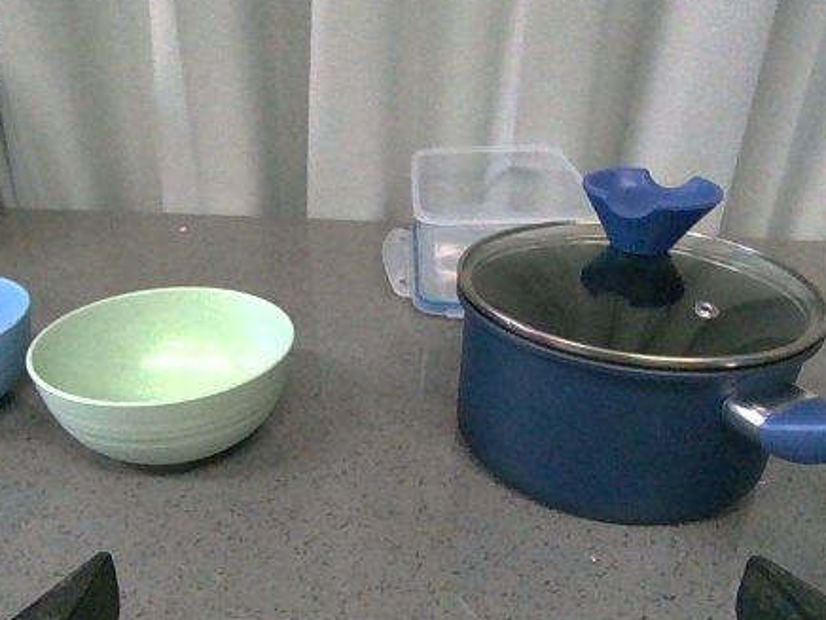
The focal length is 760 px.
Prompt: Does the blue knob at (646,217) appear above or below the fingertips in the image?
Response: above

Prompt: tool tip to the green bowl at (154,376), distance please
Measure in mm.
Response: 363 mm

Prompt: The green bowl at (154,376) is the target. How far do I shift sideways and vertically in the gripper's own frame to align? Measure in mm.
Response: left by 124 mm, down by 136 mm

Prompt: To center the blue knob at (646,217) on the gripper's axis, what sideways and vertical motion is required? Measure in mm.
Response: right by 120 mm, down by 23 mm

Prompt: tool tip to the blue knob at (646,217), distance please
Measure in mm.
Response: 278 mm

